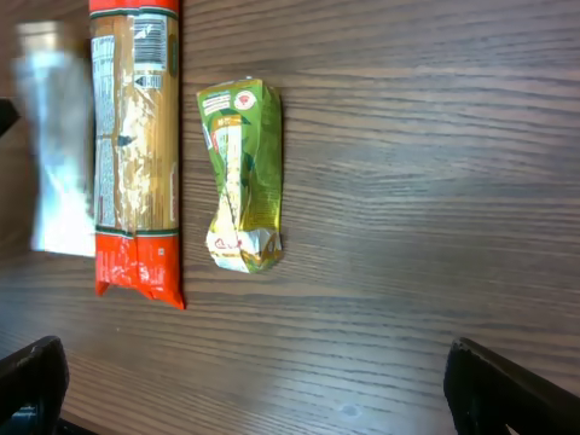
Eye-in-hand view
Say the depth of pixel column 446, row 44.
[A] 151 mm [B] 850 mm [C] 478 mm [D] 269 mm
D
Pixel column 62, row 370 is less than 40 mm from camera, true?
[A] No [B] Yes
A
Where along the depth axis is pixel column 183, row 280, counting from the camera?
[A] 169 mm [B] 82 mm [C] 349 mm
C
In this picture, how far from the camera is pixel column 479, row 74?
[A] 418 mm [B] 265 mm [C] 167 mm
B
